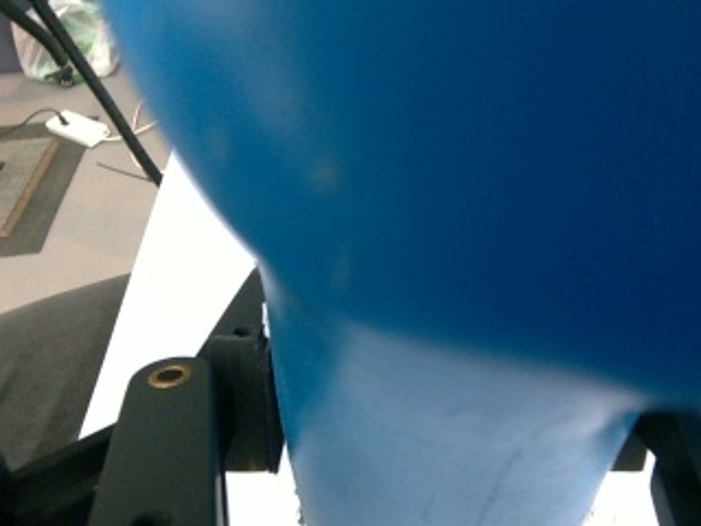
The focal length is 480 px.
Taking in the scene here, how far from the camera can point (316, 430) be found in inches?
2.88

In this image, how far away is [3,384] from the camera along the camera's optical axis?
0.38 meters

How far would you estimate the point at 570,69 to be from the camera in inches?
1.40

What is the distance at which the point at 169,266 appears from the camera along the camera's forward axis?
318 mm

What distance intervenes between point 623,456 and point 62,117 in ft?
7.49

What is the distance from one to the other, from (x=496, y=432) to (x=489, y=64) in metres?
0.04

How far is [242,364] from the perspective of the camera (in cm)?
8.0

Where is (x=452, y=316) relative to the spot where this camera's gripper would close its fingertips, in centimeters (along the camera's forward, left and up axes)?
(-6.4, 0.3, 0.1)

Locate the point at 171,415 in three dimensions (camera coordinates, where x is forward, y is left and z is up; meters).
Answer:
(0.064, 0.024, -0.020)

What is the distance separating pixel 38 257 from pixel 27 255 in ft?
0.15

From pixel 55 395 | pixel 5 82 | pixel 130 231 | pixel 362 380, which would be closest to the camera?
pixel 362 380

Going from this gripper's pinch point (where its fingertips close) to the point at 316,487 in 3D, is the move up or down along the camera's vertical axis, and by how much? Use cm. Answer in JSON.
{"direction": "down", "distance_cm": 3.4}

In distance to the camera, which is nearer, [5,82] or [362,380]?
[362,380]

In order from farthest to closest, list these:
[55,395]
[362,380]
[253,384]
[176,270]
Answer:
1. [55,395]
2. [176,270]
3. [253,384]
4. [362,380]

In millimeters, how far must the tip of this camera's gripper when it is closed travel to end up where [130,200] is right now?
1723

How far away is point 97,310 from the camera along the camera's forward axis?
41.3cm

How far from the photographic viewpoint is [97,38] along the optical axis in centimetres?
218.9

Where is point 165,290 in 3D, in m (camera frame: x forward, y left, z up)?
(0.305, 0.116, -0.017)

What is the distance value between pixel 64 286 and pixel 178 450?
1.59 metres

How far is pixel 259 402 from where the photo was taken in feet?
0.26

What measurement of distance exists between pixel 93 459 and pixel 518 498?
0.210 feet

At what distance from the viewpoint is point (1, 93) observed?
2204 mm

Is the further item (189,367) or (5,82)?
(5,82)

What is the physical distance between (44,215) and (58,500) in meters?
1.85

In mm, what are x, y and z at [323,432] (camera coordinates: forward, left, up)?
(72, 4, -26)

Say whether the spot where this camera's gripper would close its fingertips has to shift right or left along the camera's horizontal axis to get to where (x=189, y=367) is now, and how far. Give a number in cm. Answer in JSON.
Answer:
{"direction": "left", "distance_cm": 3.8}
